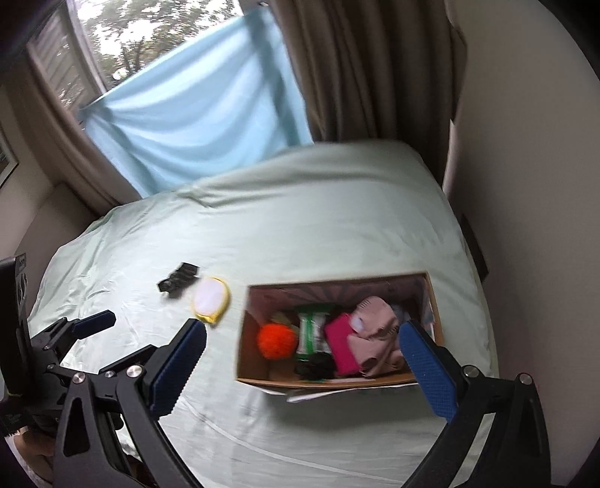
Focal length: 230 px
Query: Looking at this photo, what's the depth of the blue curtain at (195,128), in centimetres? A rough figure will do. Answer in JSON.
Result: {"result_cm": 90}
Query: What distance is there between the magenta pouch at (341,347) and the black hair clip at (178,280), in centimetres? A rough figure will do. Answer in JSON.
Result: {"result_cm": 46}
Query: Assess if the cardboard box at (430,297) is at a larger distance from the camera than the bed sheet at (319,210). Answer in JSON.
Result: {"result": false}
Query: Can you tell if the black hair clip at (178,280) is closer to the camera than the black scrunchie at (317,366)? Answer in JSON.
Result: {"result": false}
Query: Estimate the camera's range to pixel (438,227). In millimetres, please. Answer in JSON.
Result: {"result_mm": 471}
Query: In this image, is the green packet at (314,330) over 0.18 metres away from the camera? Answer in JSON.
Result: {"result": true}
